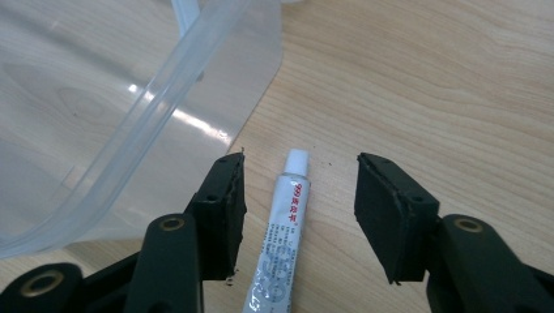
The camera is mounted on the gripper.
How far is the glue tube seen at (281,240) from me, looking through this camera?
16.2 cm
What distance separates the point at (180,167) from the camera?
19.5 cm
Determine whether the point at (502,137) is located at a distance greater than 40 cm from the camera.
no
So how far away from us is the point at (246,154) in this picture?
19.4 cm
